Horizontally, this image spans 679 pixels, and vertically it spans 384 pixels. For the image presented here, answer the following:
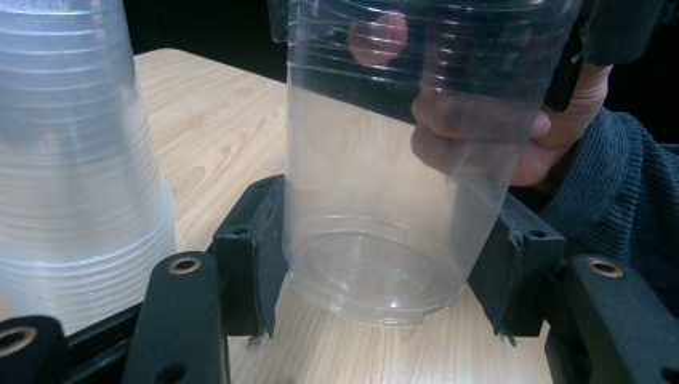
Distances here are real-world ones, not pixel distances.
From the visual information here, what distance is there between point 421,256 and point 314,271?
2.7cm

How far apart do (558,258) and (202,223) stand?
0.261m

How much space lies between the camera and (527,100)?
0.068 meters

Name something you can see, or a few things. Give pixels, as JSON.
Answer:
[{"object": "clear plastic cup", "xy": [377, 199]}]

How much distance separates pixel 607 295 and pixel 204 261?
7.7 cm

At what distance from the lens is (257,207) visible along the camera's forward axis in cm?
8.6

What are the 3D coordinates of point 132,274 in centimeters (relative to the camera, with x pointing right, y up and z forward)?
(-8.8, -3.5, 14.6)

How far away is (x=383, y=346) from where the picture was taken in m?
0.227

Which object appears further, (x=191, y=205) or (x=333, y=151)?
(x=191, y=205)

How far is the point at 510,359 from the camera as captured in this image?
0.784ft

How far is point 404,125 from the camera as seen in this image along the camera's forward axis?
0.069m

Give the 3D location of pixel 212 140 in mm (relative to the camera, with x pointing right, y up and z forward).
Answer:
(-142, 59, 387)

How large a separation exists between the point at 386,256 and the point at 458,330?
0.200m

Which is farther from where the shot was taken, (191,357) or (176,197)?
(176,197)

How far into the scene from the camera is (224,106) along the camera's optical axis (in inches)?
18.03

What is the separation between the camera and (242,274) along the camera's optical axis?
76 mm

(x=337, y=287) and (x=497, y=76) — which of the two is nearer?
(x=497, y=76)

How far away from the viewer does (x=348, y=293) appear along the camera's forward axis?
0.289 ft
